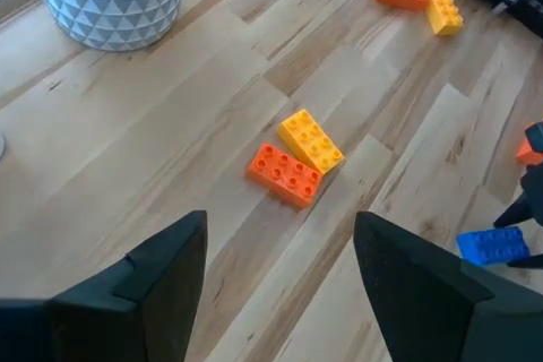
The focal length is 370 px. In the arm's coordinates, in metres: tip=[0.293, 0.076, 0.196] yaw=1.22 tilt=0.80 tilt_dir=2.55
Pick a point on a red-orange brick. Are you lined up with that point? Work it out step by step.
Red-orange brick: at (285, 174)
Going straight down, the gripper lands at: (206, 292)
Offset right in the picture ≈ 0.063 m
Offset up in the picture ≈ 0.101 m
Picture right, in the arm's axes = (cos(yaw), sin(yaw)) = (cos(1.22), sin(1.22)) = (0.344, 0.939)
Picture up, in the arm's axes = (-sin(yaw), cos(yaw)) = (-0.939, 0.344)
Move = offset right · picture right + offset up · picture up = 0.063 · (0.344, 0.939) + 0.101 · (-0.939, 0.344) = (-0.073, 0.094) m
Goal = tip + move = (0.293, 0.076) + (-0.073, 0.094) = (0.220, 0.170) m
Distance to move = √((-0.073)² + 0.094²) = 0.119 m
Lined up (within 0.02 m)? 0.119 ≥ 0.02, so no
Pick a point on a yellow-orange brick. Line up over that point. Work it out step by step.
Yellow-orange brick: at (310, 141)
Going straight down, the gripper lands at: (206, 292)
Offset right in the picture ≈ 0.088 m
Offset up in the picture ≈ 0.137 m
Picture right, in the arm's axes = (cos(yaw), sin(yaw)) = (cos(1.22), sin(1.22)) = (0.344, 0.939)
Picture up, in the arm's axes = (-sin(yaw), cos(yaw)) = (-0.939, 0.344)
Move = offset right · picture right + offset up · picture up = 0.088 · (0.344, 0.939) + 0.137 · (-0.939, 0.344) = (-0.098, 0.130) m
Goal = tip + move = (0.293, 0.076) + (-0.098, 0.130) = (0.195, 0.206) m
Distance to move = √((-0.098)² + 0.130²) = 0.163 m
Lined up before the move (within 0.02 m)? 0.163 ≥ 0.02, so no
